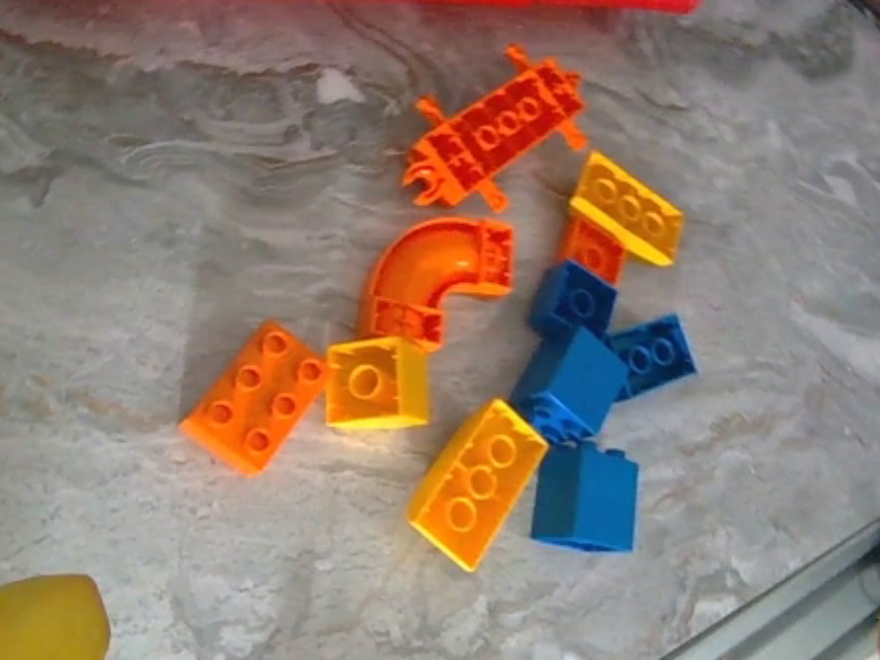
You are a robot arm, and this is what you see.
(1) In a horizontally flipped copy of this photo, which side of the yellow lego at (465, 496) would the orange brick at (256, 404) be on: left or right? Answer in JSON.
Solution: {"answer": "right"}
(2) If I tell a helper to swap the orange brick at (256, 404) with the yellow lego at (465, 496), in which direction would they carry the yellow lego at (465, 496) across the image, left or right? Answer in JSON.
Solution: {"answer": "left"}
